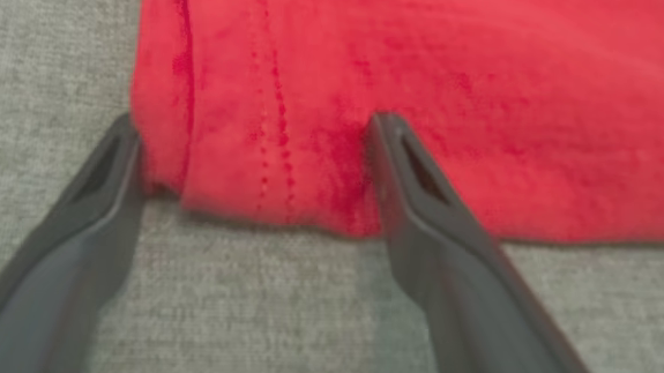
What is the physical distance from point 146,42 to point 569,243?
8.5 cm

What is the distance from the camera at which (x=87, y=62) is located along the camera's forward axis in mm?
94

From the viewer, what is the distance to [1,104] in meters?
0.086

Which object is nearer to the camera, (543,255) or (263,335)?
(263,335)

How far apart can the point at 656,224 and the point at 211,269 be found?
0.267ft

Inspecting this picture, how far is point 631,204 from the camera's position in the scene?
11.2 centimetres

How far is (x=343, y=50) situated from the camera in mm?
107

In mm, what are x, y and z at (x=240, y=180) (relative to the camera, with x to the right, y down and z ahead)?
(-14, -1, 91)

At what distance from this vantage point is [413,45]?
11.0cm

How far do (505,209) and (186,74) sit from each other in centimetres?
6.1

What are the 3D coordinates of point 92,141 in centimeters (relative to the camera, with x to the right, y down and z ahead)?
(-3.9, -0.7, 8.9)

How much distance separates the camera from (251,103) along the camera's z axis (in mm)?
95

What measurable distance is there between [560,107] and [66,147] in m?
0.089

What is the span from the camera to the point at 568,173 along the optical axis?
0.363 feet

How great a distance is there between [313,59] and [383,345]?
5.0 centimetres

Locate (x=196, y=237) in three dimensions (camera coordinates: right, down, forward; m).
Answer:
(-0.021, 0.008, 0.089)

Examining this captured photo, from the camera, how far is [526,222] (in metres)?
0.107

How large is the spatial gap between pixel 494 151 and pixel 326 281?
4.1 centimetres

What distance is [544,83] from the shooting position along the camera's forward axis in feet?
0.365
